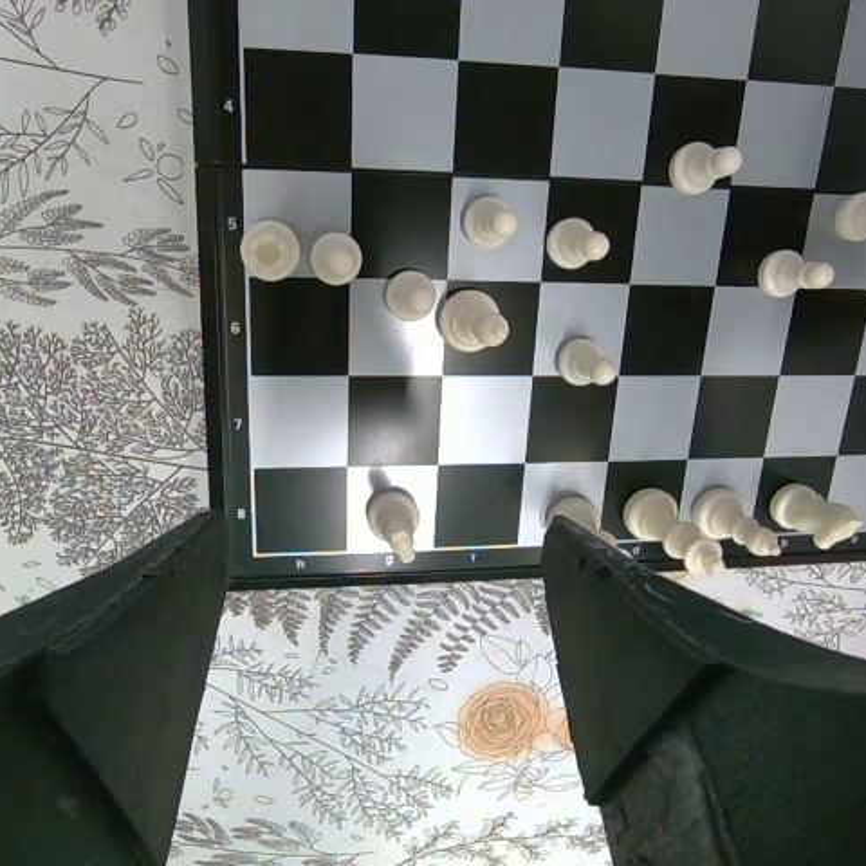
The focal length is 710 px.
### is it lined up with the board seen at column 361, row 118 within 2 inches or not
yep

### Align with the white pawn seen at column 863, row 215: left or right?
right

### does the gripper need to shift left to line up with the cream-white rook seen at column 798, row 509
nope

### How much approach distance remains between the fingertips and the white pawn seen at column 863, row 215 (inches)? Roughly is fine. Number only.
5

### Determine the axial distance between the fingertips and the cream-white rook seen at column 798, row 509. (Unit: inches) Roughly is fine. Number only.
3

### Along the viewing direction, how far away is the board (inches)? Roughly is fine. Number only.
8

